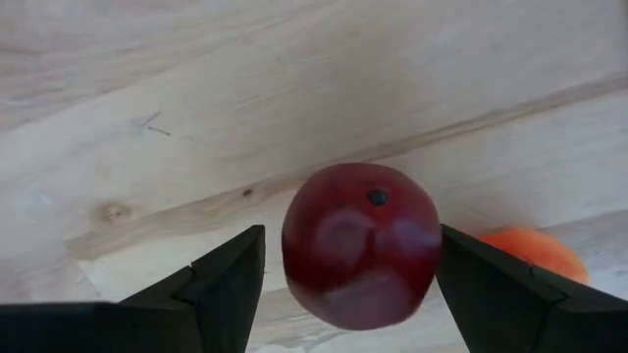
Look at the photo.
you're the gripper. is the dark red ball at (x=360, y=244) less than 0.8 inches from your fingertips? no
